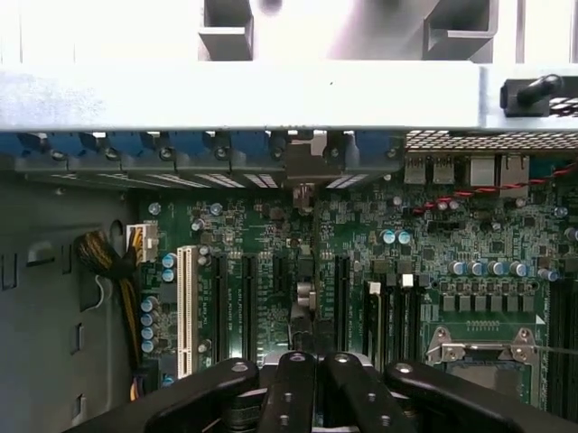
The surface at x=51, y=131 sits 3 in from the camera.
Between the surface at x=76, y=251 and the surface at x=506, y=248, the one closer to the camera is the surface at x=76, y=251.
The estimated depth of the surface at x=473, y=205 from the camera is 9 in.
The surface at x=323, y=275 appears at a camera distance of 9 in.
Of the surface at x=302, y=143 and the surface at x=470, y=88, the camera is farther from the surface at x=302, y=143.
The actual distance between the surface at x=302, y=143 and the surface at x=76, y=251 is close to 5 in.
